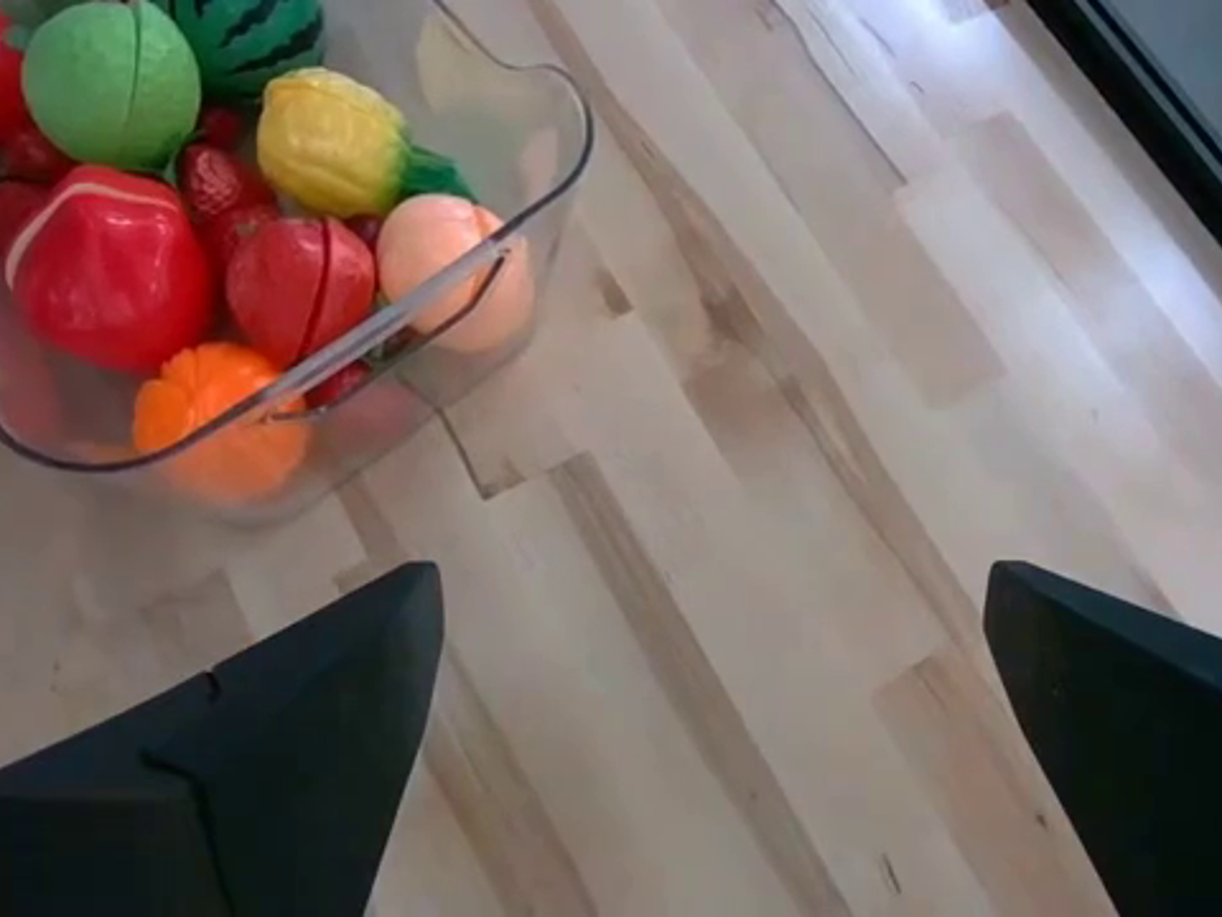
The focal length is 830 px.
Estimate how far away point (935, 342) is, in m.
0.352
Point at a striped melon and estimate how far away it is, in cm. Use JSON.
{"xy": [243, 54], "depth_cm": 28.7}
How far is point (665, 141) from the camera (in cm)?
36.4
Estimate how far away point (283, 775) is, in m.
0.066
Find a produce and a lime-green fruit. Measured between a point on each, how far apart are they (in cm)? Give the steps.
Produce: at (108, 271), depth ≈ 24.7 cm
Lime-green fruit: at (113, 75), depth ≈ 25.7 cm
Difference across the image ≈ 6.4 cm
Depth difference = 25.7 - 24.7 = 1.0 cm
Straight-line distance = √(difference across the image² + depth difference²) = √(6.4² + 1.0²) = 6.5 cm
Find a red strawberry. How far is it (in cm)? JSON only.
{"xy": [6, 202], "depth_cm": 27.1}
